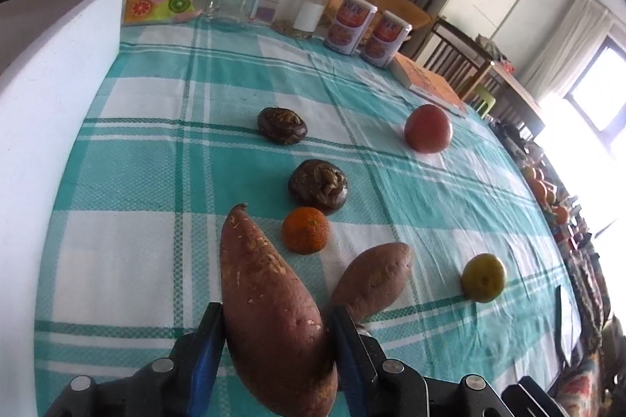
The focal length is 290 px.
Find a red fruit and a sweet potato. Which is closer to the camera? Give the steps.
Red fruit: at (427, 130), depth ≈ 30.1 cm
Sweet potato: at (280, 348), depth ≈ 9.4 cm
Comparison: 9.4 < 30.1
Answer: sweet potato
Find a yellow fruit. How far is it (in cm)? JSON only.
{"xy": [483, 277], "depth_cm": 21.2}
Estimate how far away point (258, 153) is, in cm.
23.5
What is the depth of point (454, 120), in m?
0.490
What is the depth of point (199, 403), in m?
0.068
